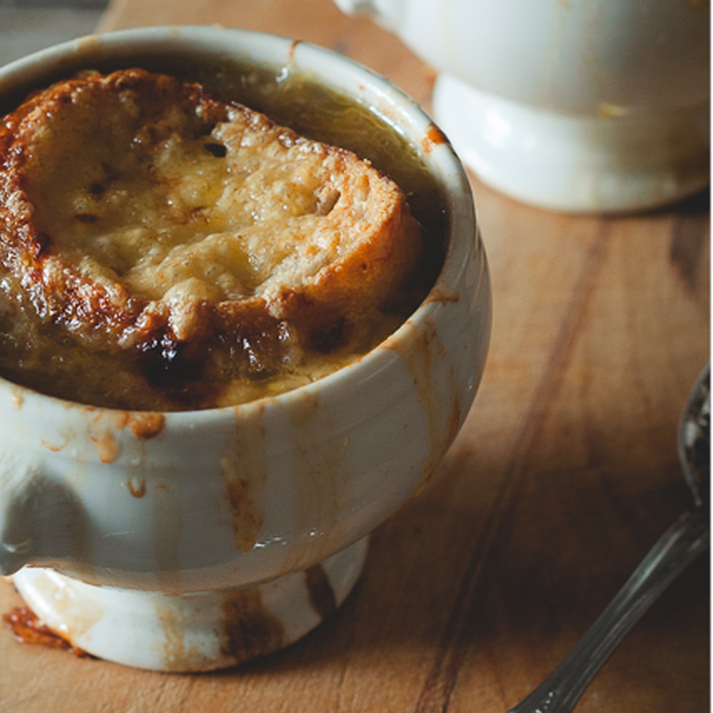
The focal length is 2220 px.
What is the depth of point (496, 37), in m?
0.545
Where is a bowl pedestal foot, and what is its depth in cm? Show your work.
Location: (191, 615)
Edge pixels: (44, 621), (344, 598)
Apparent size = √((344 − 44)² + (621 − 598)²) = 301 px
Physical size ≈ 6.3 cm
Depth = focal length × physical size ÷ apparent size = 2220 × 6.3 ÷ 301 = 46.5 cm
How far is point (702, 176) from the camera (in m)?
0.593
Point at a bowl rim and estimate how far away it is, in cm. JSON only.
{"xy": [75, 60], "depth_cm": 47.6}
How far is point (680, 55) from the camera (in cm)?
54.1
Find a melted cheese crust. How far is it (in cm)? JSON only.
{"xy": [189, 234], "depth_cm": 44.0}
